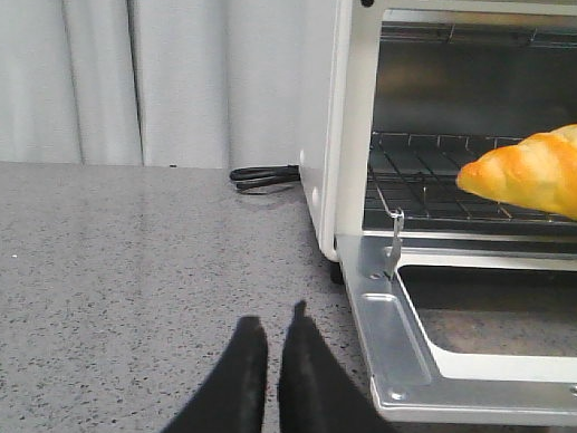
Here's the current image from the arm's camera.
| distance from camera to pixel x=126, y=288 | 376 mm |
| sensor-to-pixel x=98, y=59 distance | 624 mm |
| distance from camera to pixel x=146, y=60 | 627 mm |
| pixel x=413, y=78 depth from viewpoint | 535 mm |
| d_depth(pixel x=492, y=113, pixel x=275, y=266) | 134 mm |
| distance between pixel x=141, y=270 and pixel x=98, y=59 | 331 mm |
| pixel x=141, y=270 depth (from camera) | 403 mm |
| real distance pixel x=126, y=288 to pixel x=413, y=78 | 337 mm |
